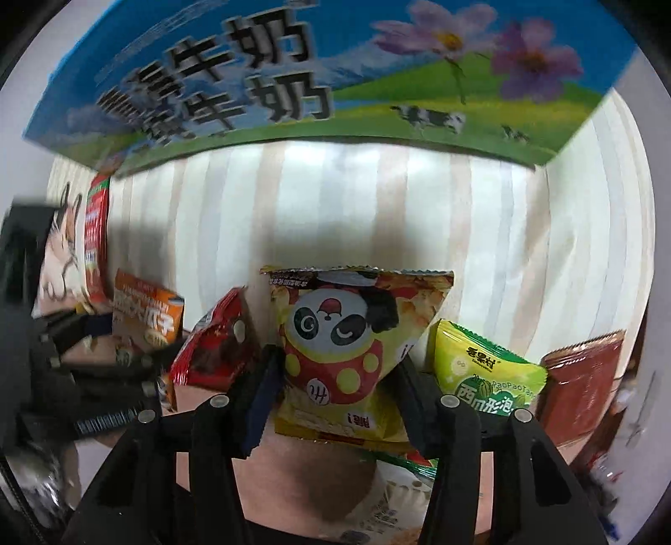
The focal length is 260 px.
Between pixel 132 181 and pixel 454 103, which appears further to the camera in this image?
pixel 132 181

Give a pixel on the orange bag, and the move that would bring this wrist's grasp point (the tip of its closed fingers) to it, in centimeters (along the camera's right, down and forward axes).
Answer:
(144,319), offset (-15.6, -0.5, 4.0)

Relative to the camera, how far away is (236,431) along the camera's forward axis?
6.5 cm

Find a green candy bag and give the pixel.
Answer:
(482, 368)

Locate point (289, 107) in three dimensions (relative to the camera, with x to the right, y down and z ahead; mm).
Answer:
(-25, -98, 122)

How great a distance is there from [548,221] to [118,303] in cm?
34.3

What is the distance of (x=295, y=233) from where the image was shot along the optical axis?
0.499 feet

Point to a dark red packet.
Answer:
(583, 381)

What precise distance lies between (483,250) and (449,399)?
98 mm

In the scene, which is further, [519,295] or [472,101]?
[519,295]

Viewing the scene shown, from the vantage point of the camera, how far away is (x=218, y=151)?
0.527 feet

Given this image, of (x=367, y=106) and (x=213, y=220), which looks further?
(x=213, y=220)

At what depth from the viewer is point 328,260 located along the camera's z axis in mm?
149

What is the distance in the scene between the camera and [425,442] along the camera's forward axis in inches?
2.51

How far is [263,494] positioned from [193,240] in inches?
8.84

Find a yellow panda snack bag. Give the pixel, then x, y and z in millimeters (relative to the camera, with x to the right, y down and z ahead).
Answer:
(347, 335), at (5, 21, 100)

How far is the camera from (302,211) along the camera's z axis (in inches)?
5.94

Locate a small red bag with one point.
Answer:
[214, 340]

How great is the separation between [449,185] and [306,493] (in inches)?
9.93

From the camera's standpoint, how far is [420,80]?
90mm

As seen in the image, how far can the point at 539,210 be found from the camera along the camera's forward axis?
125 millimetres

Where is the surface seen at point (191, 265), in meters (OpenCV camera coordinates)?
(-0.101, -0.011, 0.164)

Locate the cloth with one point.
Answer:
(377, 201)
